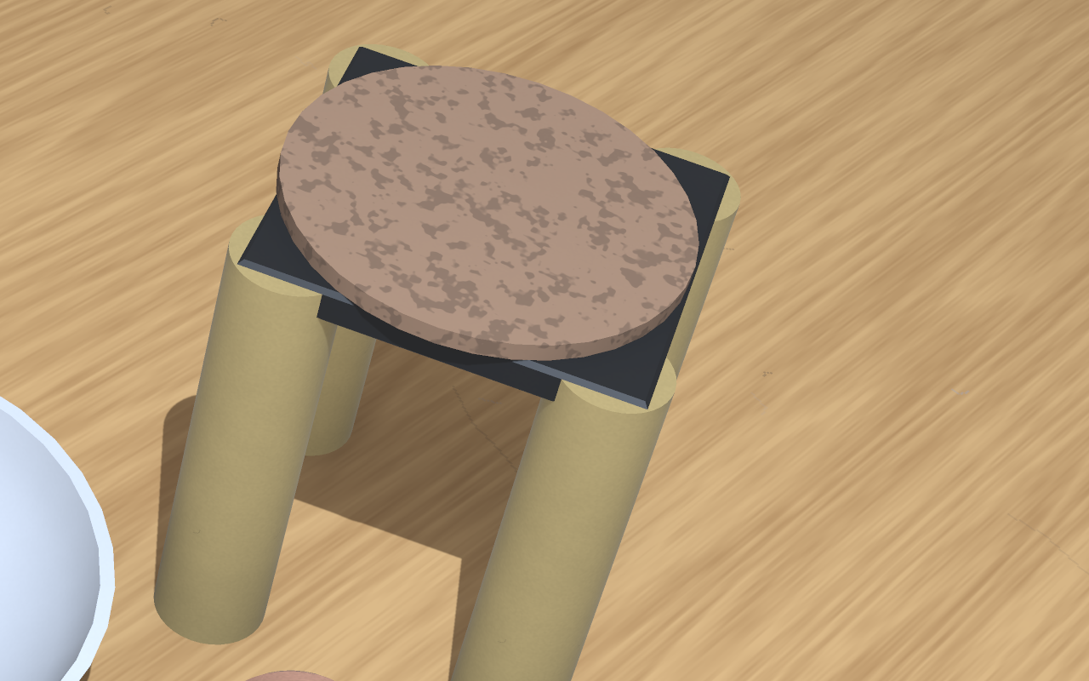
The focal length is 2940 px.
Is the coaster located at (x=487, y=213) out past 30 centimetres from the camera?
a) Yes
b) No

a

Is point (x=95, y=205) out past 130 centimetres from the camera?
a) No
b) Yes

a

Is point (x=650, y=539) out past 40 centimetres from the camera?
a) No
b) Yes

b

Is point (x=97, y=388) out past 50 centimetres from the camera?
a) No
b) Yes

b

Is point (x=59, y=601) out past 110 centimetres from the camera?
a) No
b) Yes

a

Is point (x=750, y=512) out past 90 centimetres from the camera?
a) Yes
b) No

b

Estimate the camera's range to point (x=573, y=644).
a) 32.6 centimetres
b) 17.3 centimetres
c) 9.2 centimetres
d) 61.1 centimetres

d

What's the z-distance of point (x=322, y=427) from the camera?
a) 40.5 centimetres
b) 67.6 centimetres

b

